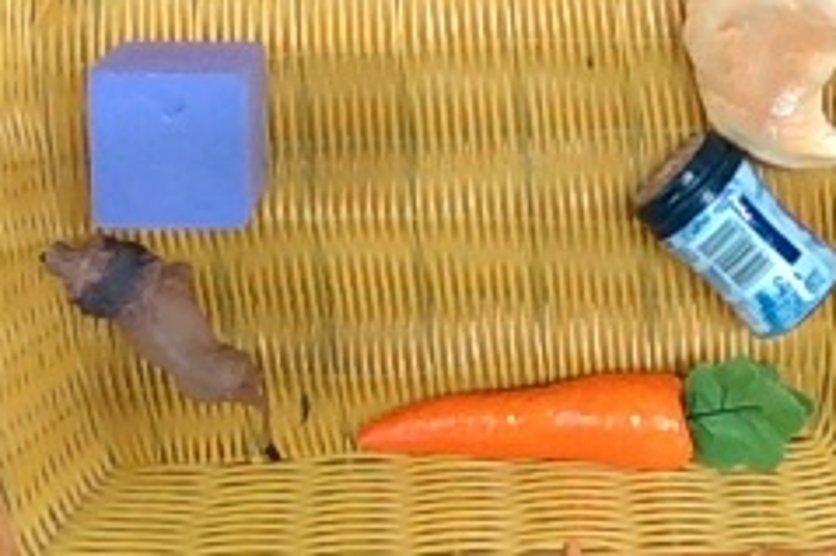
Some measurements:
**Question:** Suppose the robot wants the purple cube located at [180, 110] dead centre in its view. Should it rotate the camera left or right? Return JSON.
**Answer:** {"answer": "left"}

**Question:** A snug case is made for the purple cube located at [180, 110] and another for the basket located at [480, 78]. Which case should the gripper reach for to store the basket located at [480, 78], the smaller box or the bigger box? Return JSON.
**Answer:** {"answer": "the bigger box"}

**Question:** Should I tell someone to clear more table space for the basket located at [480, 78] than for the purple cube located at [180, 110]? Return JSON.
**Answer:** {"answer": "yes"}

